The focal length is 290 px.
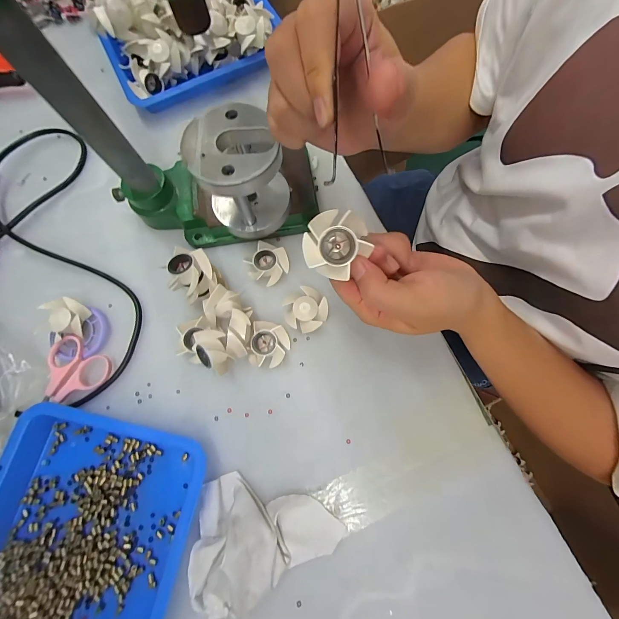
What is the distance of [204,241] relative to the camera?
0.32 metres

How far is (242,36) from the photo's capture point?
1.128ft

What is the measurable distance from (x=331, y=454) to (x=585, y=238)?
0.829 ft

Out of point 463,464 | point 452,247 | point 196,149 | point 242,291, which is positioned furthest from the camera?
point 452,247

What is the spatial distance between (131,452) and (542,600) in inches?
14.03

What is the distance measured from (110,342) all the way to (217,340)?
125 mm

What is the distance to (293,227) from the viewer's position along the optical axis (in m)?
0.32

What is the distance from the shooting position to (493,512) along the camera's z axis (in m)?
0.23

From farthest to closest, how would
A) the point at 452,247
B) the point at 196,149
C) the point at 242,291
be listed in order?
the point at 452,247
the point at 242,291
the point at 196,149

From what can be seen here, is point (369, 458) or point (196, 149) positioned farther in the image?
point (369, 458)

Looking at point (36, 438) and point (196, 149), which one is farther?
point (36, 438)

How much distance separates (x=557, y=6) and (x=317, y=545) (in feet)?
1.42

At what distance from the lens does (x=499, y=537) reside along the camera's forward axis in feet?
0.76

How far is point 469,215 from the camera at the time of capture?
12.89 inches

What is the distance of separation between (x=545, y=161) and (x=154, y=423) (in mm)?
387

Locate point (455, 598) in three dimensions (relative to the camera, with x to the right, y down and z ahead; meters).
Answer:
(0.116, 0.228, 0.229)

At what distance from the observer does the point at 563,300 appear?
225mm

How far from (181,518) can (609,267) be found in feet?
1.21

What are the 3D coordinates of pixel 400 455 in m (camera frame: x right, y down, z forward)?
(0.082, 0.131, 0.260)

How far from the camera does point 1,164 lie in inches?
13.86

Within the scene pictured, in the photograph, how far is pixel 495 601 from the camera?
228 millimetres

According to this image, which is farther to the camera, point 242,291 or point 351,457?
point 242,291

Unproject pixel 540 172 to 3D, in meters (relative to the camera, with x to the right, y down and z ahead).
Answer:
(0.169, -0.100, 0.212)
